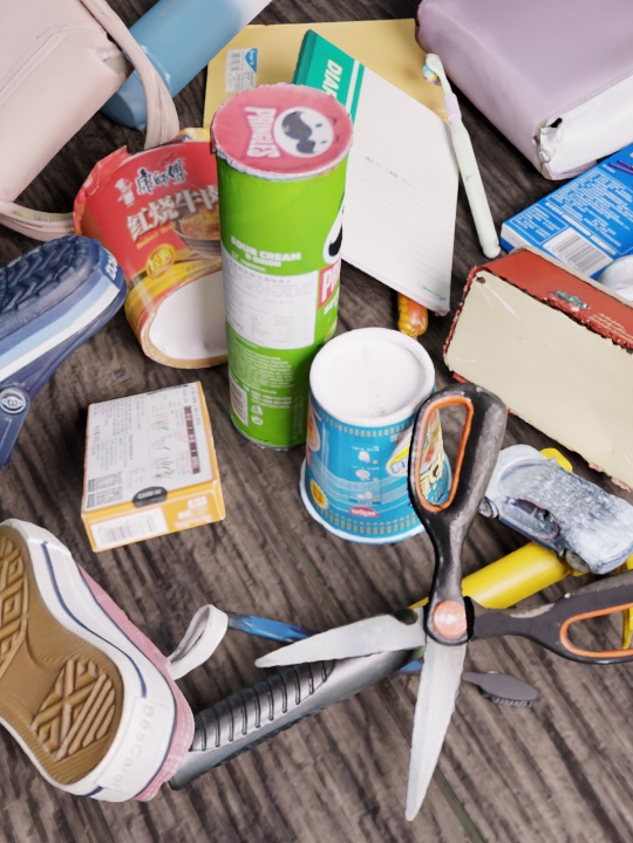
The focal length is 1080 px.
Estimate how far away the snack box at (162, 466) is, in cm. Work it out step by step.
Opposite edges: (127, 396), (157, 537)
Physical size across the line of sight ≈ 8.7 cm
Size in pixels = √((157 - 127)² + (537 - 396)²) = 144 px
Distance from the camera = focal length · physical size / size in pixels = 1080 · 8.7 / 144 = 65.2 cm
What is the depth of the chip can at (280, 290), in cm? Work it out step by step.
Opposite edges: (280, 83), (280, 450)
Physical size across the line of sight ≈ 21.3 cm
Size in pixels = 450 - 83 = 367 px
Distance from the camera = focal length · physical size / size in pixels = 1080 · 21.3 / 367 = 62.7 cm
